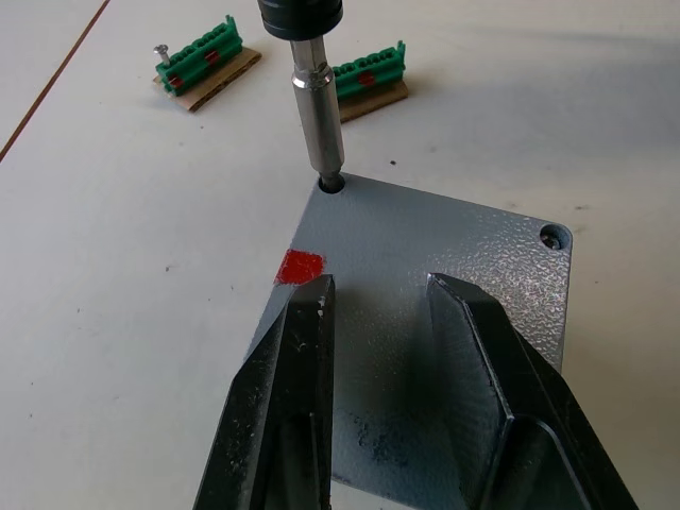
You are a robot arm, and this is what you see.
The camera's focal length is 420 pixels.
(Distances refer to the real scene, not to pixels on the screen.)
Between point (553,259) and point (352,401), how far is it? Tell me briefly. Point (553,259) lies at a distance from point (352,401) of about 6.1cm.
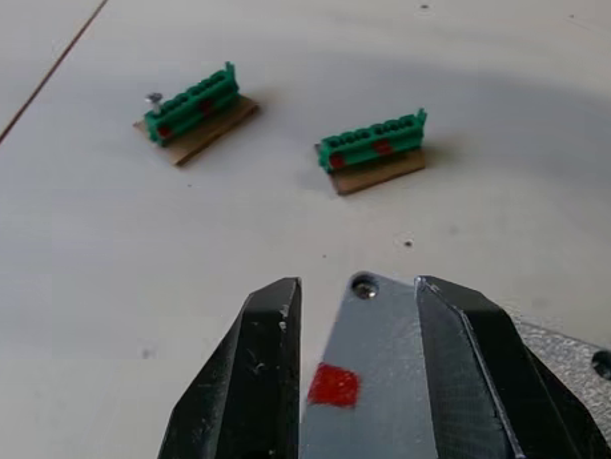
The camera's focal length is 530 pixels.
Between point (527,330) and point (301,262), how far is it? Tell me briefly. Point (527,330) lies at a distance from point (301,262) of about 9.7cm.
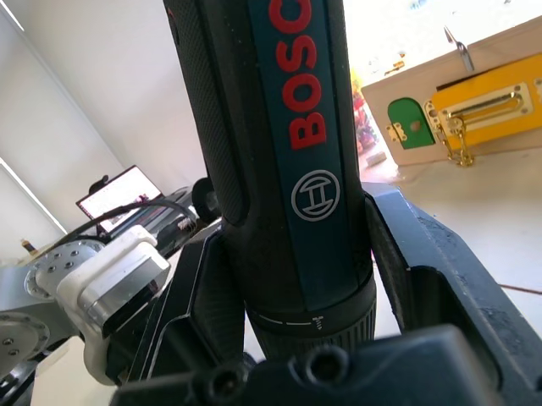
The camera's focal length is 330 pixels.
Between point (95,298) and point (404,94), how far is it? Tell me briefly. Point (95,298) lies at a distance from point (404,94) of about 39.8cm.
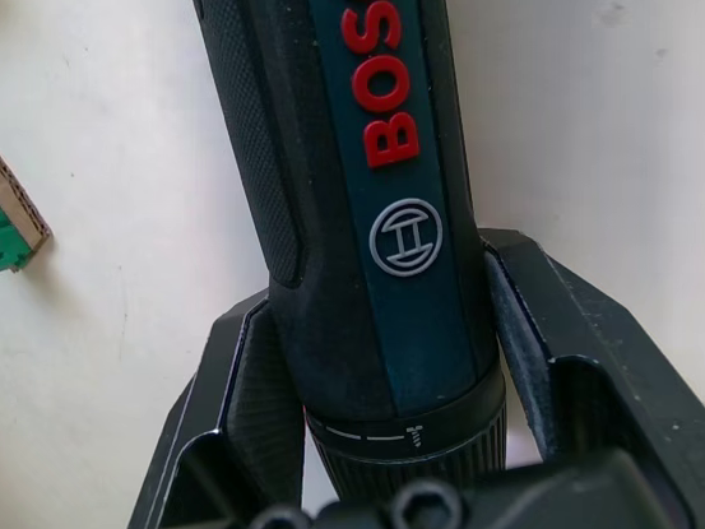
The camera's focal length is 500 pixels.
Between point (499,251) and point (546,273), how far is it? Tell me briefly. Point (499,251) lies at a distance from point (546,273) of about 0.9cm.
